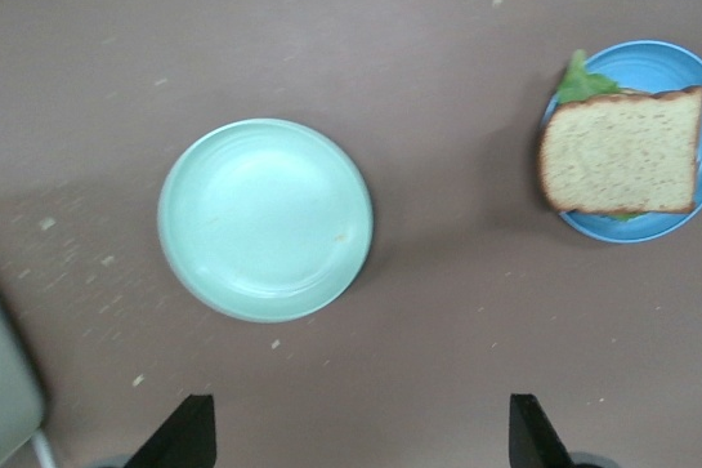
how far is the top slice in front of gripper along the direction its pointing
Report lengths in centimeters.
Roughly 29.1 centimeters.
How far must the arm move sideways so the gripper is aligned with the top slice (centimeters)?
Right by 21.0 centimeters.
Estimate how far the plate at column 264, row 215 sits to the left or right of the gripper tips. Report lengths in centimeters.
Left by 12.0 centimeters.
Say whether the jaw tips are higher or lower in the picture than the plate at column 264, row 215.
Lower.
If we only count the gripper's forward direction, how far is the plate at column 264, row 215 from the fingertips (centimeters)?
Roughly 33.2 centimeters.
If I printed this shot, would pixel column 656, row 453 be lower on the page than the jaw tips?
Yes.
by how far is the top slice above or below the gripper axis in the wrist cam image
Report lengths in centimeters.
Up by 9.3 centimeters.
